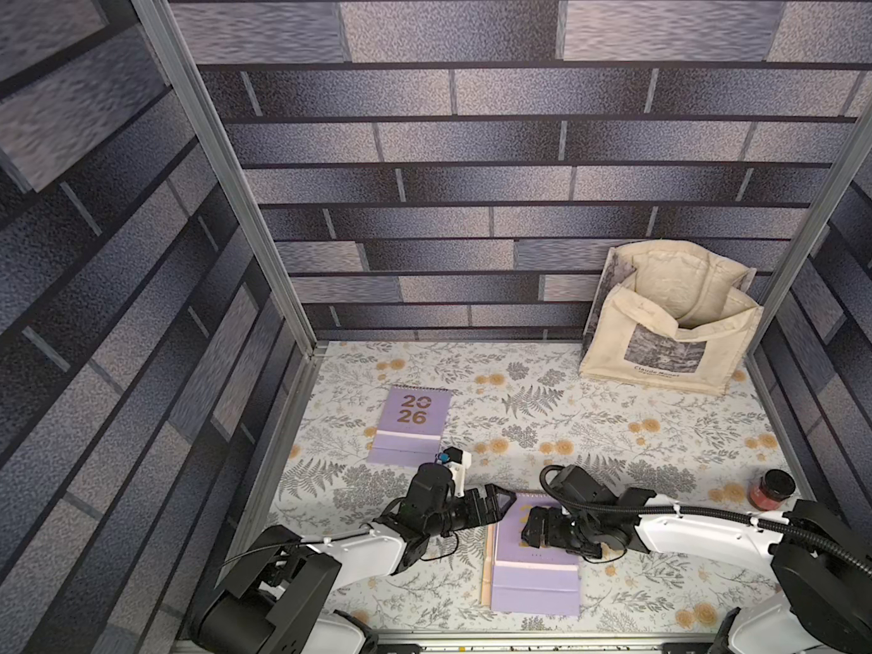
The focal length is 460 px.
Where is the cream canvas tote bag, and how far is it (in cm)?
(680, 316), 113.5 cm
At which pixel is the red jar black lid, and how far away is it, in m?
(775, 486), 0.921 m
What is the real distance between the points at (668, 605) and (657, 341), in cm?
54.6
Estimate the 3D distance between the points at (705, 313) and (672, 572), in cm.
59.6
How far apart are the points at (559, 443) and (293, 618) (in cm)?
69.1
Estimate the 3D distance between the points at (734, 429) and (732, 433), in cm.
1.3
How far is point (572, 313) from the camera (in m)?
1.214
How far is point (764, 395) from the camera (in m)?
1.190
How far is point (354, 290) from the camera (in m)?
1.148
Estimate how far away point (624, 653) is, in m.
0.786
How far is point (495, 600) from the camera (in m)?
0.807
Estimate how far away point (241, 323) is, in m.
0.964
